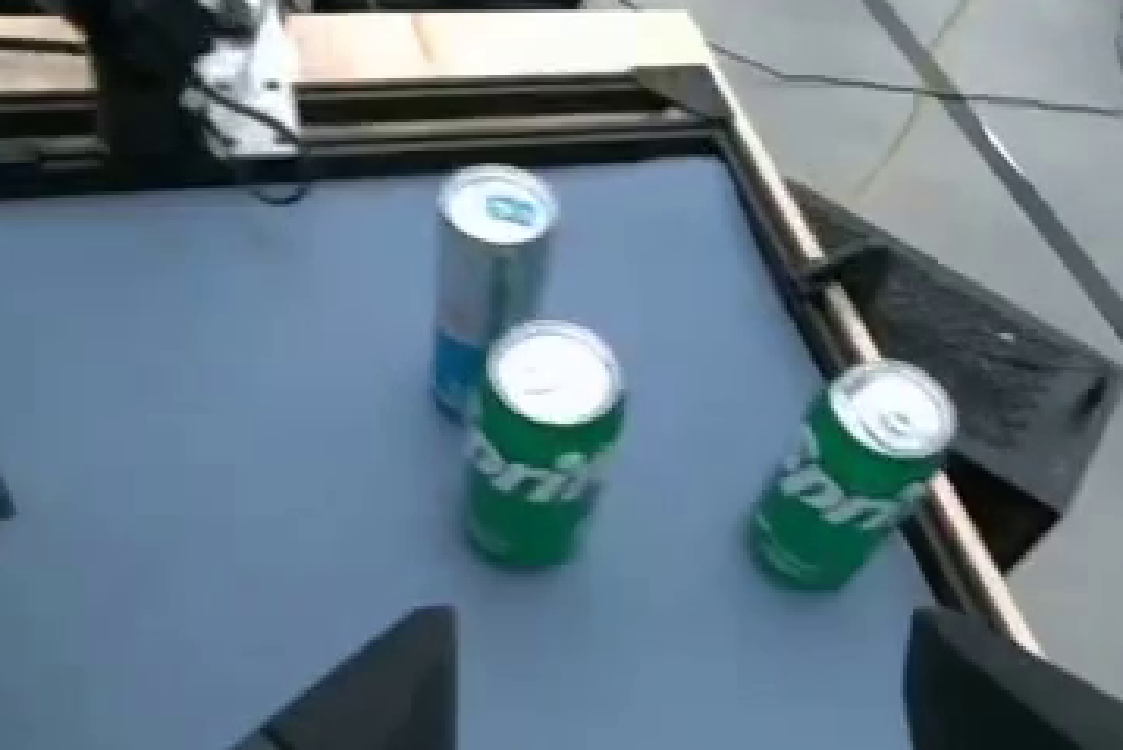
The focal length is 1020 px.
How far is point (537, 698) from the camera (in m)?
0.47
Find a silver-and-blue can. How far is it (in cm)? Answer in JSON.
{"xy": [500, 208], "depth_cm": 45.7}
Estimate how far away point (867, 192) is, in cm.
209.9
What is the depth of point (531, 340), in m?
0.43
